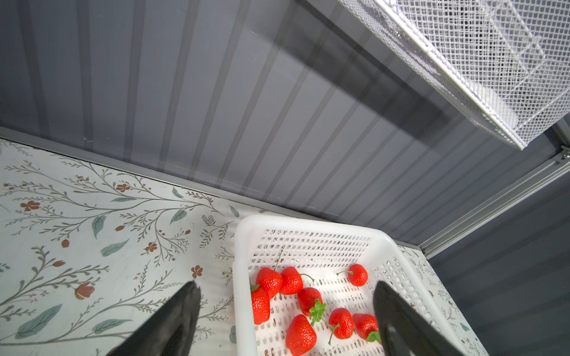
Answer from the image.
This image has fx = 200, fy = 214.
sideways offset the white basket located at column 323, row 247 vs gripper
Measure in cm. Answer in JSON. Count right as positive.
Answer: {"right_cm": 7.0}
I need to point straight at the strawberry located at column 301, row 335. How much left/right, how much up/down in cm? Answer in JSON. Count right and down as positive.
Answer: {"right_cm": 2.3, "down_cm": 20.3}
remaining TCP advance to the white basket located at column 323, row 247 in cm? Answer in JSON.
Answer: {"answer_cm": 20.4}
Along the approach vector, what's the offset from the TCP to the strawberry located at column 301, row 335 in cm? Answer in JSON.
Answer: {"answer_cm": 8.4}
